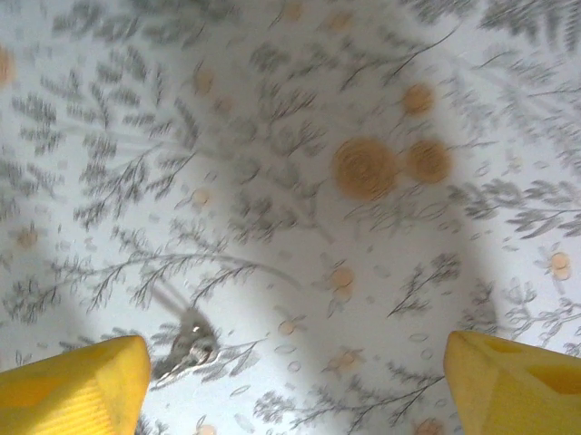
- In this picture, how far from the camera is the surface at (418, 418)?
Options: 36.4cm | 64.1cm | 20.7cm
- 20.7cm
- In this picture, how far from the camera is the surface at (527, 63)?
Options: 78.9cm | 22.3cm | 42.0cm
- 22.3cm
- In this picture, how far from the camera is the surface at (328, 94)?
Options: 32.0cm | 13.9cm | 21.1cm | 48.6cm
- 21.1cm
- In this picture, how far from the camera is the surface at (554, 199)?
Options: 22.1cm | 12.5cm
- 22.1cm
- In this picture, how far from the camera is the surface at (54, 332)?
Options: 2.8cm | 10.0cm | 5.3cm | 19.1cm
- 19.1cm
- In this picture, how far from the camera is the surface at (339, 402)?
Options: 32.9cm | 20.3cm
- 20.3cm
